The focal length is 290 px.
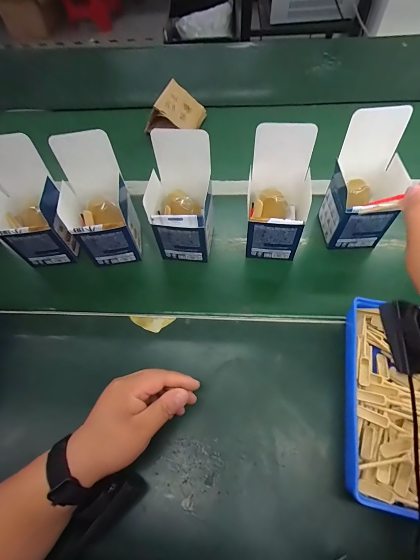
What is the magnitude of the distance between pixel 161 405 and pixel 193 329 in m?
0.142

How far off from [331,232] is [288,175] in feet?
0.392

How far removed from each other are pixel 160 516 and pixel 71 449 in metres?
0.126

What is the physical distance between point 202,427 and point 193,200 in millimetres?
321

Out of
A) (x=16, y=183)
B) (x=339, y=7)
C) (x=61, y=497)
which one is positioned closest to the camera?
(x=61, y=497)

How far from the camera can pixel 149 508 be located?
319 millimetres

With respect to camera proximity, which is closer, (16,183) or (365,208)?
(365,208)

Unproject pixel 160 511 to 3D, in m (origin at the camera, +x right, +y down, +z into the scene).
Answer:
(-0.055, 0.255, 0.320)

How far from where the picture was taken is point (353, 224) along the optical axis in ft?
1.436

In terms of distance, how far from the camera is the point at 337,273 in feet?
1.660

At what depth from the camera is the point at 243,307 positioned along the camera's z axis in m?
0.537

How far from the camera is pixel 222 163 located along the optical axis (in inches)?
30.40

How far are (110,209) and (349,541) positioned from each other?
0.518 meters

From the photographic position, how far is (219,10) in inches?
84.23

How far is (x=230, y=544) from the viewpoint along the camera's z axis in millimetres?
311

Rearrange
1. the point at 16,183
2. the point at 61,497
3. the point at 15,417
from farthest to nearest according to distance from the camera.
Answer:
1. the point at 16,183
2. the point at 15,417
3. the point at 61,497

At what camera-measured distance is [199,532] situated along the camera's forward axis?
12.42 inches

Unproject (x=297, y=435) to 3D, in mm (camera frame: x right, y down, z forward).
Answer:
(109, 194, 364)

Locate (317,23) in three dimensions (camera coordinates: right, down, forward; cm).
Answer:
(62.2, -148.7, 168.5)

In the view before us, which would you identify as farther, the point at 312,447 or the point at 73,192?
the point at 73,192

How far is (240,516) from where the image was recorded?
12.73 inches

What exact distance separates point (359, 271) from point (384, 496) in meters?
0.327

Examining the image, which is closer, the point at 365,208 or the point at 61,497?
the point at 61,497
